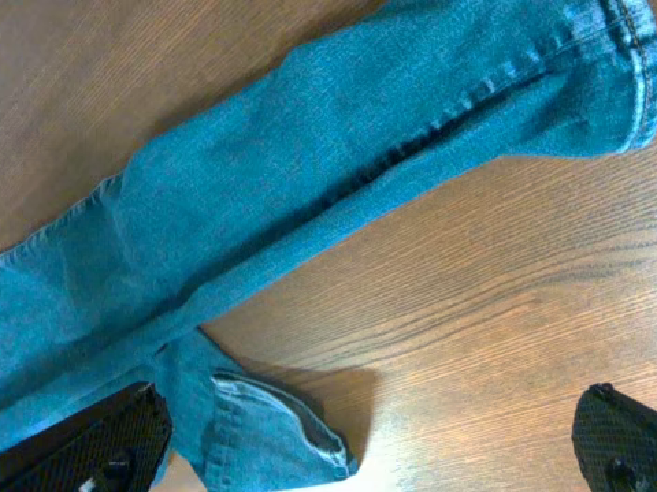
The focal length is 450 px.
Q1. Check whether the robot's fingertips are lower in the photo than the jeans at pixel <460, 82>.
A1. yes

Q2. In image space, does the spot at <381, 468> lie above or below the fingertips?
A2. below

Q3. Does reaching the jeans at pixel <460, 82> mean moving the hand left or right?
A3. right

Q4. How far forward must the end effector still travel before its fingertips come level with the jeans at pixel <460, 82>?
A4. 199 millimetres

